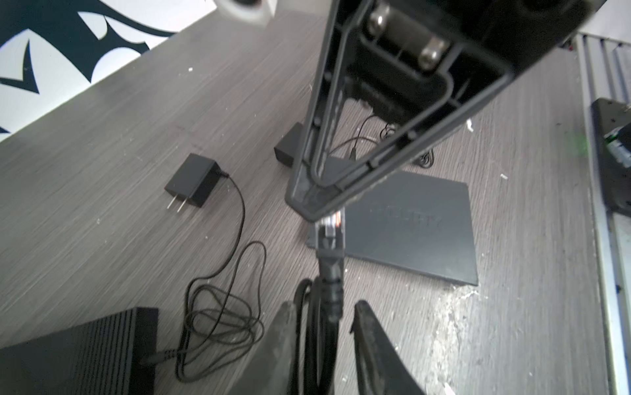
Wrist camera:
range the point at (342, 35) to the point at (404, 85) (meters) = 0.03
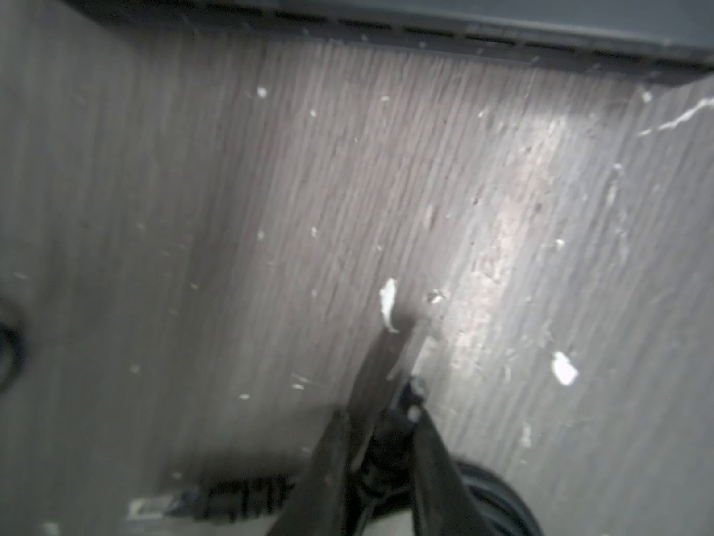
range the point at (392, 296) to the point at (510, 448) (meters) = 0.07
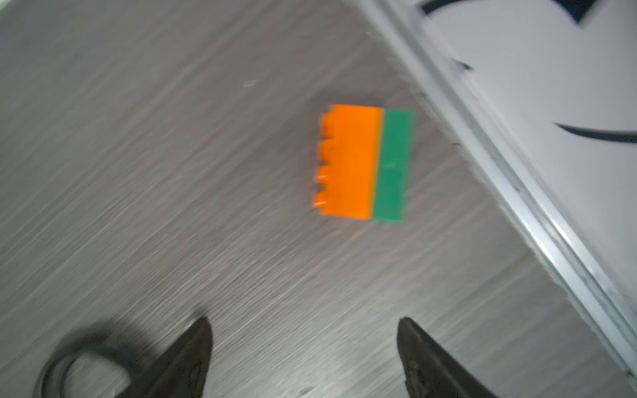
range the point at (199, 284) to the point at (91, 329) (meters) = 0.10
